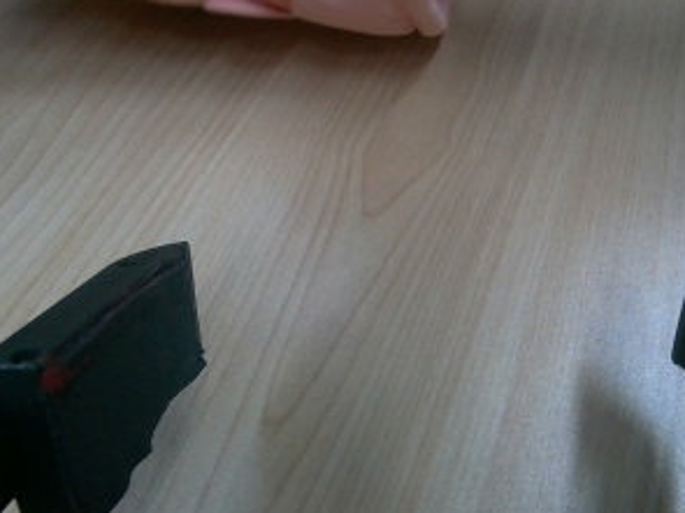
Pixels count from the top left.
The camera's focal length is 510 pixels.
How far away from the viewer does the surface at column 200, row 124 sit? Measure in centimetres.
16.8 centimetres.
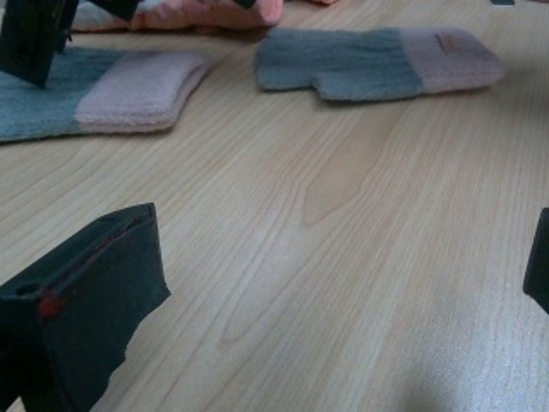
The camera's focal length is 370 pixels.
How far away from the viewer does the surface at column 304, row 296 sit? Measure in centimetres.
13.8 centimetres.
